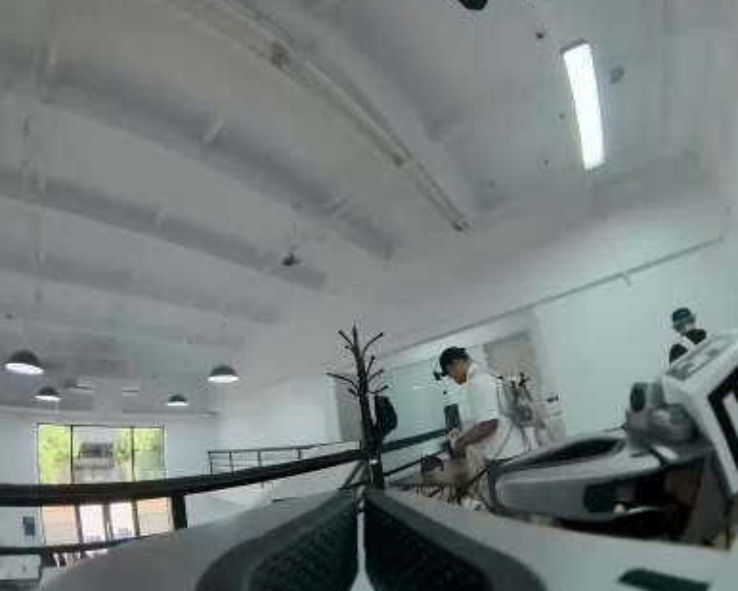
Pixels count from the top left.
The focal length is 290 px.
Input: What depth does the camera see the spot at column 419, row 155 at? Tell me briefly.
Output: 2.71 m or so.
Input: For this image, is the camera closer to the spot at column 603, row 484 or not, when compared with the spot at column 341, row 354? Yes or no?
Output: Yes.
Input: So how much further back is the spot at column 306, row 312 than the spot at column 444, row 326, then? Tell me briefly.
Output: Roughly 1.54 m.
